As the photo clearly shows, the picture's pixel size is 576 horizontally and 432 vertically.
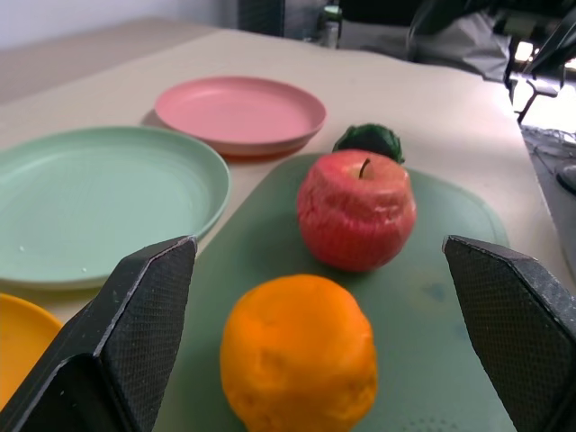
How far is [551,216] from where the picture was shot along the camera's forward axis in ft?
1.021

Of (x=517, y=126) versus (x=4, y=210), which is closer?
(x=4, y=210)

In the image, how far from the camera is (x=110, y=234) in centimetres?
25.5

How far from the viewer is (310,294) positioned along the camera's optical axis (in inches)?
6.11

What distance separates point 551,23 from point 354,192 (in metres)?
0.174

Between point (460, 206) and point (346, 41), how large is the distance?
724 millimetres

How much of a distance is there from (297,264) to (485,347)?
0.167 m

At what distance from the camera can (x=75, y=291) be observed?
214 millimetres

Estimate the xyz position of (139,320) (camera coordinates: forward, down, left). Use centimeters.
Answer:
(6.6, 1.9, 2.8)

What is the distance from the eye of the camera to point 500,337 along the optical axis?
0.248ft

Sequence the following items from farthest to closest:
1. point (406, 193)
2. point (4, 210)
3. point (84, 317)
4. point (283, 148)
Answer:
point (283, 148)
point (4, 210)
point (406, 193)
point (84, 317)

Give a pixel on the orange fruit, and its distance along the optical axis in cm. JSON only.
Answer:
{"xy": [299, 353], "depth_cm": 13.2}

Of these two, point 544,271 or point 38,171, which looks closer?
point 544,271

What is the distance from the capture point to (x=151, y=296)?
0.234 feet

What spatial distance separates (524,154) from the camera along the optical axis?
0.411m

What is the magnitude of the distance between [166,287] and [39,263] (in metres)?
0.202

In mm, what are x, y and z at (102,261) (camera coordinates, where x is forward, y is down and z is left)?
(233, 29, 123)

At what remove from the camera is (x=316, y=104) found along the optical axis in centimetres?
42.0
